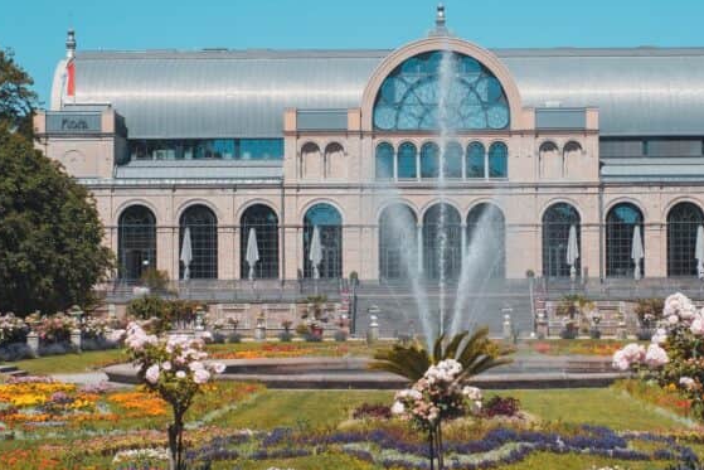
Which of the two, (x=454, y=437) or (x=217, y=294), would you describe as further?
(x=217, y=294)

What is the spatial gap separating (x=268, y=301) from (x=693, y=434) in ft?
163

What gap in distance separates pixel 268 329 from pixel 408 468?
42146 mm

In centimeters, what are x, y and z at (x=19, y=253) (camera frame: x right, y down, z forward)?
(-1174, 67, 5090)

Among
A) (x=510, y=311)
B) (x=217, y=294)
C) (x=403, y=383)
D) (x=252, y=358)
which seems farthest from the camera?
(x=217, y=294)

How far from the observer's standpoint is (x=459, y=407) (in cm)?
1584

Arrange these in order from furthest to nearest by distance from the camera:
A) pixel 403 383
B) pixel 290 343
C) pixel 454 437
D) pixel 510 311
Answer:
pixel 510 311
pixel 290 343
pixel 403 383
pixel 454 437

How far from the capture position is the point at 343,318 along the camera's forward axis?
62544 mm

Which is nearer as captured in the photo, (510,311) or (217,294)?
(510,311)

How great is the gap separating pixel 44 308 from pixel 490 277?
31501 millimetres

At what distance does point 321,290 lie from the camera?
76.8 metres

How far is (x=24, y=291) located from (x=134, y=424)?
27206 millimetres

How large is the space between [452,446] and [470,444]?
0.90 feet

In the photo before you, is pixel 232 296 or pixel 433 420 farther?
pixel 232 296

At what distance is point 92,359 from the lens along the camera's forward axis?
153 feet

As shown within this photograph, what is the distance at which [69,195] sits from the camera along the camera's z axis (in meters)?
59.6

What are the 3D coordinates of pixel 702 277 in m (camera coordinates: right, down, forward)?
(19.50, 2.39, 78.21)

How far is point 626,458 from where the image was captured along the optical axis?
2046 centimetres

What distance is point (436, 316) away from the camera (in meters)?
57.4

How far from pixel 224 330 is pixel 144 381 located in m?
45.6

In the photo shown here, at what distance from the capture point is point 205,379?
578 inches

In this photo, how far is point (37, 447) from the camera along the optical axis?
22730 millimetres

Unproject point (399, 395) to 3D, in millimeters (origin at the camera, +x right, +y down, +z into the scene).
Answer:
(530, 1769, 15702)
